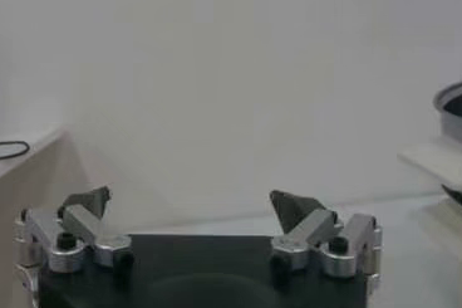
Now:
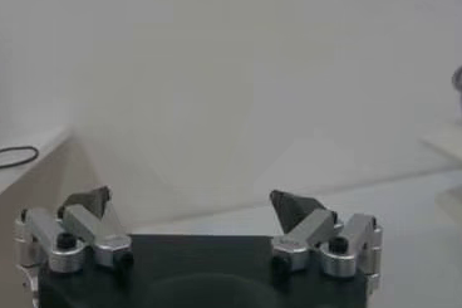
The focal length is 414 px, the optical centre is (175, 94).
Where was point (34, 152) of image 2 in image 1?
[25, 147]
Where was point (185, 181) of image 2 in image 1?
[172, 188]
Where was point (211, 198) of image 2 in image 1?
[197, 206]
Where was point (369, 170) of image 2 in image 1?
[355, 189]
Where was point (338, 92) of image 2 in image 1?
[328, 110]
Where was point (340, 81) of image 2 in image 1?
[331, 99]
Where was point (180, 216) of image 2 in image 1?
[165, 223]
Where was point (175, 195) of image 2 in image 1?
[161, 201]
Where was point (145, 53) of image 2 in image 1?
[142, 59]
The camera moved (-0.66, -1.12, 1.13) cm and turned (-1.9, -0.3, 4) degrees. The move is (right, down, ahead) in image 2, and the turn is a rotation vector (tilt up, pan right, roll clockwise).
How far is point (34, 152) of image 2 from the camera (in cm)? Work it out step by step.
In image 1: (25, 147)
Lens distortion: small
Without the rotation = (25, 147) rotated by (1.9, 0.3, -4) degrees = (32, 143)
Shift in y = 143 − 152 = -9 px, too small to triangulate
Depth by eye ≈ 56.8 cm
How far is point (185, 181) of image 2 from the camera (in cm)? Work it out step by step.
In image 1: (172, 188)
Lens distortion: small
Without the rotation = (172, 188) rotated by (1.9, 0.3, -4) degrees = (180, 174)
Shift in y = 174 − 181 = -7 px, too small to triangulate
Depth by eye ≈ 70.3 cm
